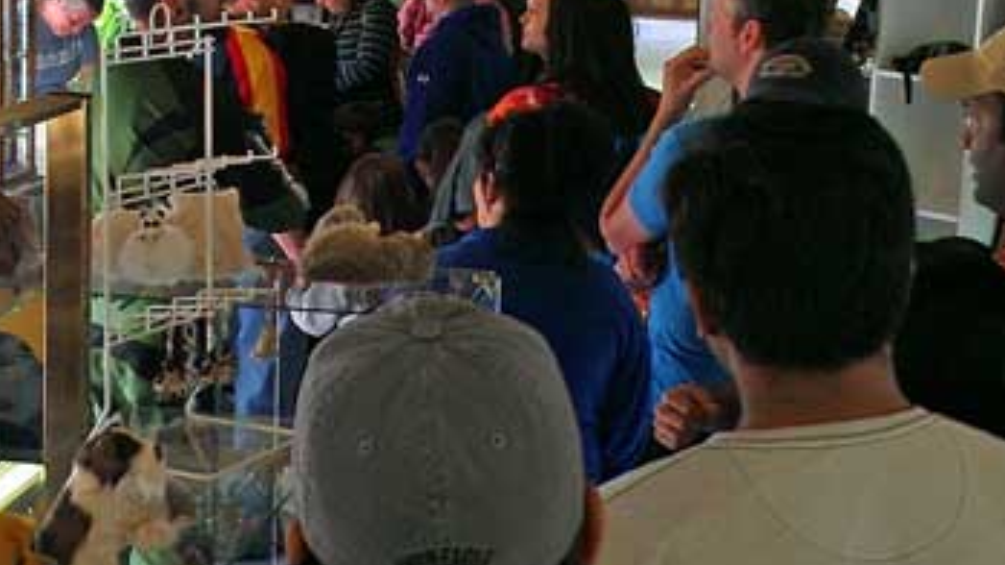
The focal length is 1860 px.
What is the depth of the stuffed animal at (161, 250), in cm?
253.3
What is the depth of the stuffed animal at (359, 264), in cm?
243.4
